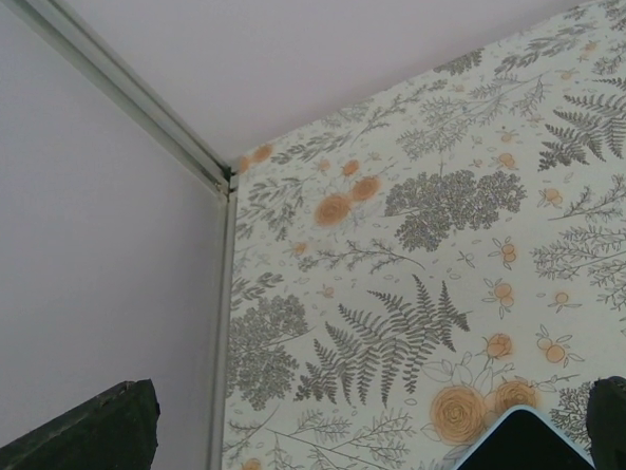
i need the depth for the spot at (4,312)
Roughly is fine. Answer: 34 cm
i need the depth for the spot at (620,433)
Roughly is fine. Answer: 8 cm
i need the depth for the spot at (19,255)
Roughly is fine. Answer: 36 cm
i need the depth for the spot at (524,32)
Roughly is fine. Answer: 47 cm
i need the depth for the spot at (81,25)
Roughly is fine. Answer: 48 cm
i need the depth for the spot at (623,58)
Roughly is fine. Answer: 39 cm
